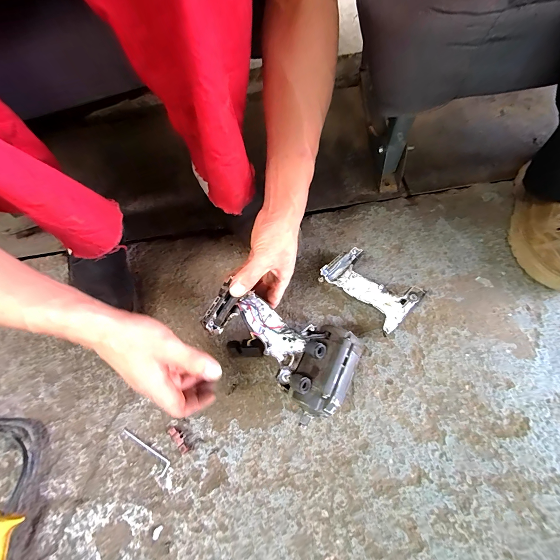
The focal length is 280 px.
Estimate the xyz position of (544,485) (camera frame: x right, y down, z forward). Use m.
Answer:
(0.334, 0.260, 0.348)

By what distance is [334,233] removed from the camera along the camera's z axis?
0.527 meters

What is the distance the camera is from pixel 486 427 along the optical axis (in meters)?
0.379

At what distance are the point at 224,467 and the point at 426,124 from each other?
76.3 centimetres

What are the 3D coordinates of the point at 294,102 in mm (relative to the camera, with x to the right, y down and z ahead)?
(17, -209, 325)

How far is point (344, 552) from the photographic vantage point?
33.5 centimetres

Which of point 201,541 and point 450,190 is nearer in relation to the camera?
point 201,541

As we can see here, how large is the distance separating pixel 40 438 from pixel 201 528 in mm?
266

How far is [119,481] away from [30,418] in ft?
0.567

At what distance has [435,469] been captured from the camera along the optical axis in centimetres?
36.4

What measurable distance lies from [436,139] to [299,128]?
43.8 centimetres

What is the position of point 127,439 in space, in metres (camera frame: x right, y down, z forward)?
(-0.220, 0.231, 0.399)

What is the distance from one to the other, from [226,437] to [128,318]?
0.228 m

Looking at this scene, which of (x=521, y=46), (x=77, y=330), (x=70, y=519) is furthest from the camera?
(x=70, y=519)

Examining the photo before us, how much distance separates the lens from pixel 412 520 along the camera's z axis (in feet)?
1.124

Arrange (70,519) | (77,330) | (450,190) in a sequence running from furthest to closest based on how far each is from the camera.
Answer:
(450,190)
(70,519)
(77,330)

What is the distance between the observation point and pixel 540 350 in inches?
16.48

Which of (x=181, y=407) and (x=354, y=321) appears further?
(x=354, y=321)

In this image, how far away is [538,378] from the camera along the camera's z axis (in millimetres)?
402

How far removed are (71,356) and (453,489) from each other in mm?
592

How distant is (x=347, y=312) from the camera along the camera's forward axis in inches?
18.03

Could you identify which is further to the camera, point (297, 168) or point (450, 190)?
point (450, 190)

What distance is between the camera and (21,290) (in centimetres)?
25.8
